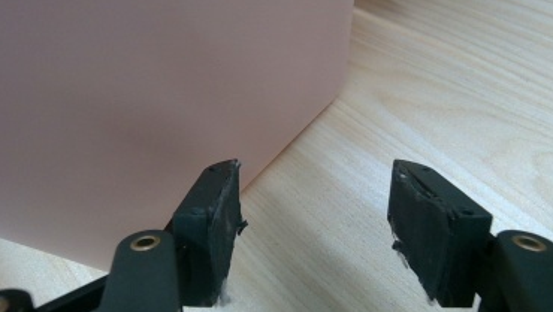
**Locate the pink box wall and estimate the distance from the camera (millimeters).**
column 135, row 88, 81 mm

